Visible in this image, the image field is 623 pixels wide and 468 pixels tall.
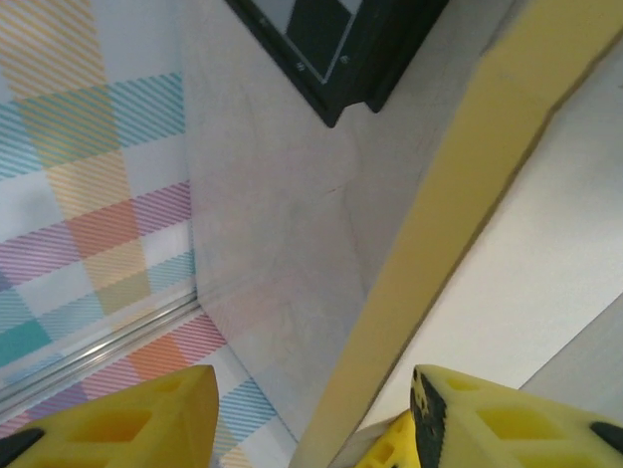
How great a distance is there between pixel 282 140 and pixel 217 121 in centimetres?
11.6

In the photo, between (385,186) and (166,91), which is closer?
(385,186)

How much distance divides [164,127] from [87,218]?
0.537 ft

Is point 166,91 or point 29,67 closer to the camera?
point 29,67

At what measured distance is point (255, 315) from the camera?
1.874 feet

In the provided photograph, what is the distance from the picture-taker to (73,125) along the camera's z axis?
0.42m

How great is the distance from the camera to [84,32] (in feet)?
1.21

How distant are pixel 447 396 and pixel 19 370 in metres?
0.80

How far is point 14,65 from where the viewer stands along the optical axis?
1.154 feet

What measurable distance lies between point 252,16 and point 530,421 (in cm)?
25.4

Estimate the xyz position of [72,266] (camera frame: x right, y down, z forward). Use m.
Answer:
(-0.350, 0.047, 0.563)

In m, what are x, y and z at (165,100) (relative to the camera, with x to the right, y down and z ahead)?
(-0.177, -0.163, 0.473)

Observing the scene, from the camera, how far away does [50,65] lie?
0.37 meters

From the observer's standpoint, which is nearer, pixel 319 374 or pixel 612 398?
pixel 612 398

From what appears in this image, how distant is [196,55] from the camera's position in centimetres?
39.9

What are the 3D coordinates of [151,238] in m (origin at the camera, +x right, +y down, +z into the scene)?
(-0.259, 0.007, 0.629)

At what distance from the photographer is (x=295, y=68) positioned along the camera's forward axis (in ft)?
0.76

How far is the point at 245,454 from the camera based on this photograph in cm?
68.6

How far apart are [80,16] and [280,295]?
1.140ft

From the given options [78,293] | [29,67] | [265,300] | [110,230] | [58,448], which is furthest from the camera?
[78,293]

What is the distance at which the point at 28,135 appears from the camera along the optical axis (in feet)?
1.31

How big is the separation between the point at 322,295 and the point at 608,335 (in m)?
0.24

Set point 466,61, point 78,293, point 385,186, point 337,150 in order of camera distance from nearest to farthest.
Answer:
point 466,61 < point 385,186 < point 337,150 < point 78,293
